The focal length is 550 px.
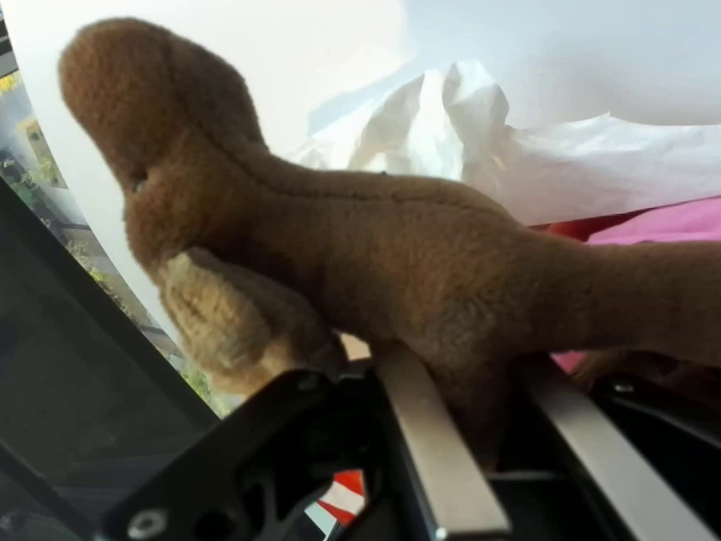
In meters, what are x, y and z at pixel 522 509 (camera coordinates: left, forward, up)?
(-0.025, 0.085, -0.036)

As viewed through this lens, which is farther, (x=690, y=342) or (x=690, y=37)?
(x=690, y=37)

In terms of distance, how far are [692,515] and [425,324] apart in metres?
0.056

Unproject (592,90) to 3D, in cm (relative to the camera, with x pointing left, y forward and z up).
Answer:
(-12.0, 29.5, 9.4)

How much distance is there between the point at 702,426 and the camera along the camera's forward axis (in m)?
0.112

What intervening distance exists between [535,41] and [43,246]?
1115 millimetres

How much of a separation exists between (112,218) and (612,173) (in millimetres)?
512

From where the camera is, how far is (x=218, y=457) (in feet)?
0.297

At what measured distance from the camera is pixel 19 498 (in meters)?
1.051

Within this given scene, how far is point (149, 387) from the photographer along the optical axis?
1.231 metres

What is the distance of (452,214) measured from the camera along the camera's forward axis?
0.393ft

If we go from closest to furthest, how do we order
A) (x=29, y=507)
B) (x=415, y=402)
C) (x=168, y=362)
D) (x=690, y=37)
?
(x=415, y=402) → (x=690, y=37) → (x=29, y=507) → (x=168, y=362)

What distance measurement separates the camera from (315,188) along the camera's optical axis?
125 millimetres

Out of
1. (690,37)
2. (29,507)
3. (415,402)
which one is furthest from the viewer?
(29,507)

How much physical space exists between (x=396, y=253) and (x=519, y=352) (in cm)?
3.4

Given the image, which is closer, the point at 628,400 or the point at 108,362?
the point at 628,400

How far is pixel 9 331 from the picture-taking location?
1.057 m

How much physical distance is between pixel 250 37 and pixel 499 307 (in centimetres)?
31.7

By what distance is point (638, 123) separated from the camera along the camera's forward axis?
27.7 cm

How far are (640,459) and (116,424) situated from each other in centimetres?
126.9

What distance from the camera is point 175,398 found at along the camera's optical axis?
4.200 feet

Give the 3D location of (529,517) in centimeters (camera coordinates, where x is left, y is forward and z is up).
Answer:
(-2.5, 8.5, -3.7)
